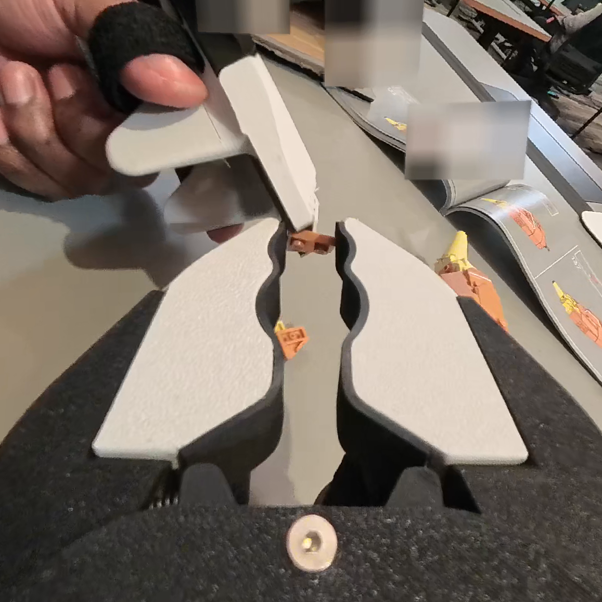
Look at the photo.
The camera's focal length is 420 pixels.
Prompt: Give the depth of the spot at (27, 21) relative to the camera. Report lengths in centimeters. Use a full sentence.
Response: Measured from the camera, the spot at (27, 21) is 13.9 centimeters away.

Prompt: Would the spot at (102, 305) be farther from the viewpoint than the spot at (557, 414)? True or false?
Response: True.

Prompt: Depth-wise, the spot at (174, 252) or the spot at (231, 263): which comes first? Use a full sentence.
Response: Between the spot at (174, 252) and the spot at (231, 263), the lens is nearest to the spot at (231, 263).

